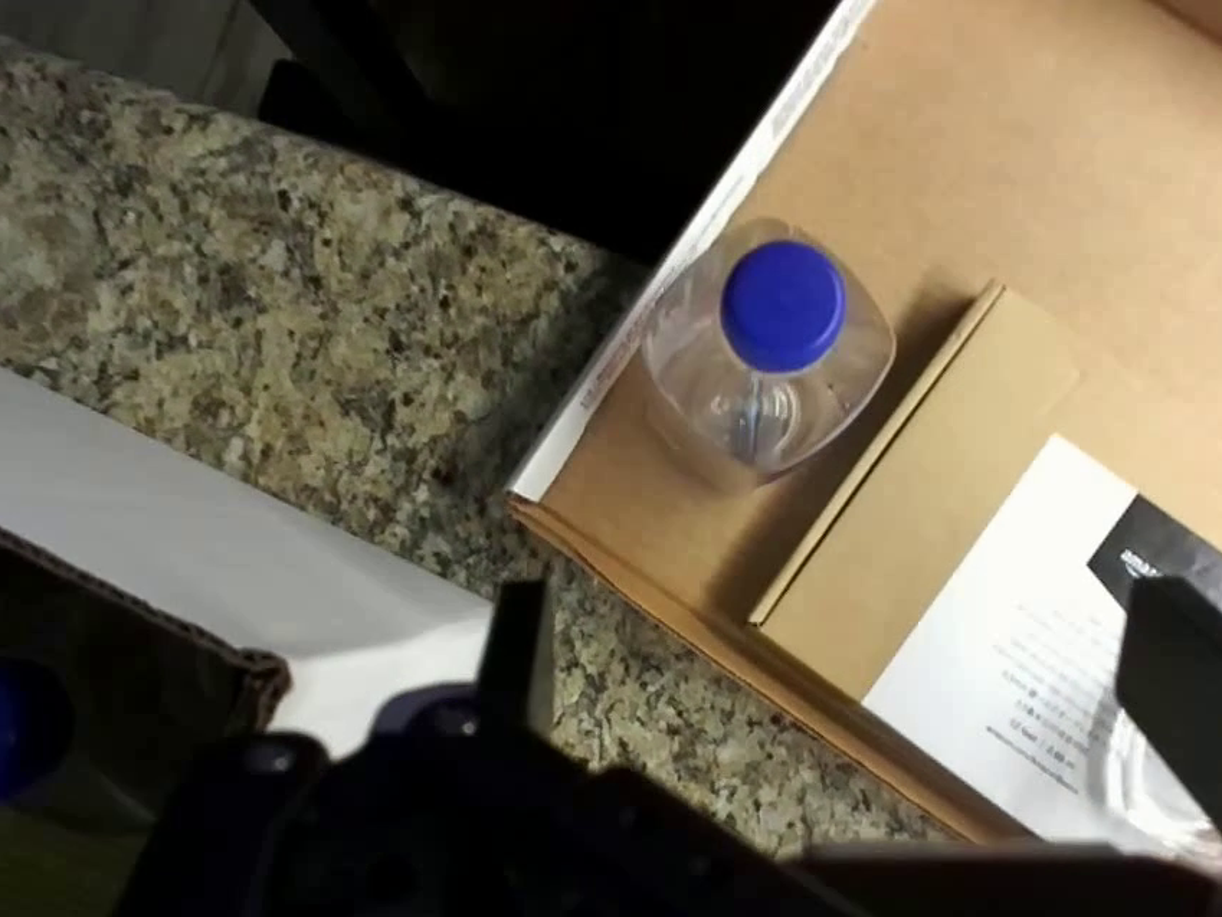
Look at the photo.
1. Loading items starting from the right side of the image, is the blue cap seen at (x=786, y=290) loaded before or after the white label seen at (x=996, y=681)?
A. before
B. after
B. after
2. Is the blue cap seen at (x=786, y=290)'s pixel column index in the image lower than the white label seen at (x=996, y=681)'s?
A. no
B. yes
B. yes
